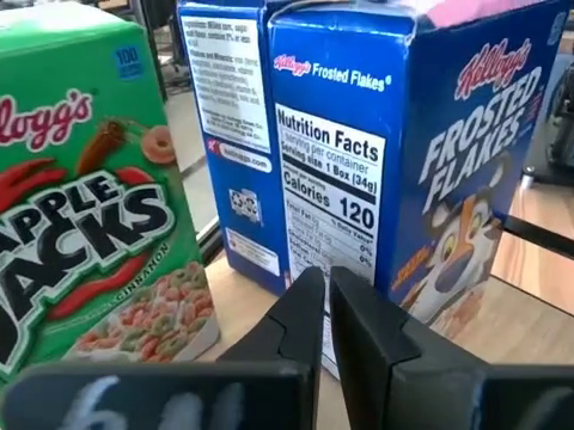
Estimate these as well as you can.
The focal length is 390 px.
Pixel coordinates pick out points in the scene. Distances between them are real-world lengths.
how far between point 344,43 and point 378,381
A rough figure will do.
0.07 meters.
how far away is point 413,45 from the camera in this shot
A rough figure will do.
0.07 meters.
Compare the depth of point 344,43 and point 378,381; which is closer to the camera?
Point 378,381.
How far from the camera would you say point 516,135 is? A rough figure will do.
0.13 meters.
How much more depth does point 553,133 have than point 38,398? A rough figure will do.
0.47 meters.
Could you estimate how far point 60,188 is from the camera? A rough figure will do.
0.09 meters.
